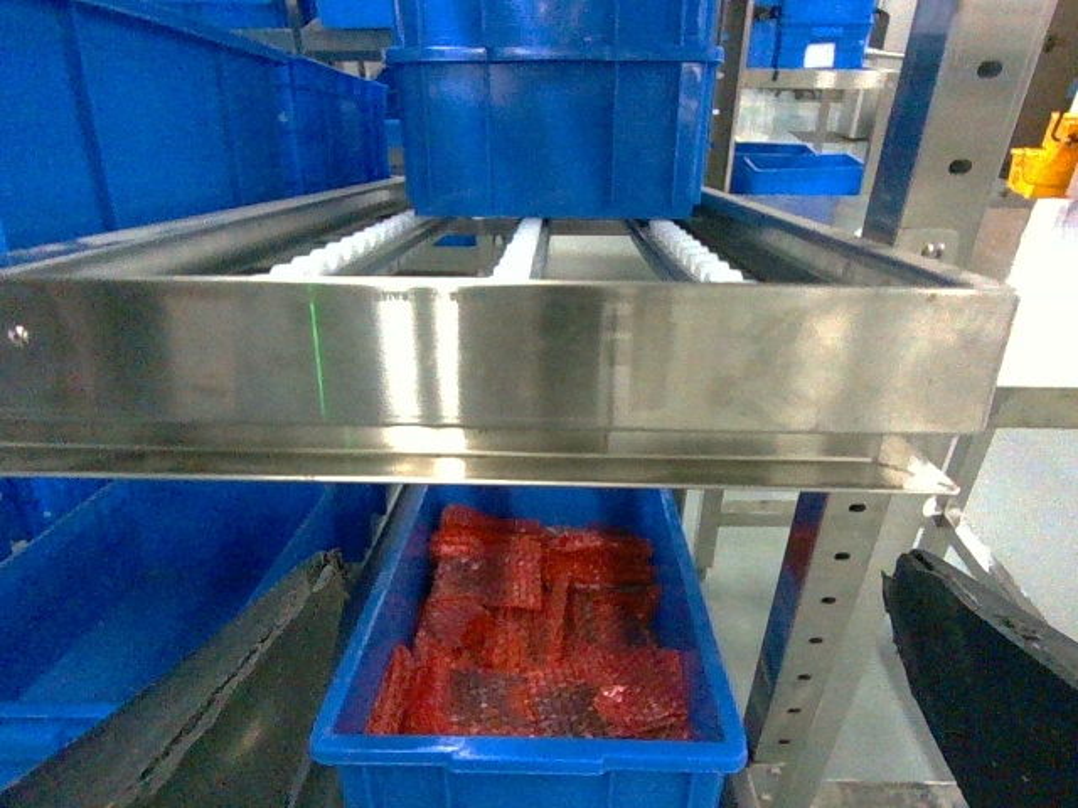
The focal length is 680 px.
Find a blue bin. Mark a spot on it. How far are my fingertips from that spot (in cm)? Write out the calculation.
Where the fingertips would meet: pixel (609, 573), depth ≈ 10.1 cm
Blue bin: pixel (401, 773), depth ≈ 53.5 cm
Ahead = object depth − fingertip depth = 53.5 − 10.1 = 43.4 cm
Right of the fingertips ≈ -12.6 cm
Down from the fingertips ≈ 25.7 cm
Straight-line distance = √(ahead² + right² + down²) = √(43.4² + (-12.6)² + 25.7²) = 52.0 cm
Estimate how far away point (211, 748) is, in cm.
6.6
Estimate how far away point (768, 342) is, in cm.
29.1
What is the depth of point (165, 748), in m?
0.06
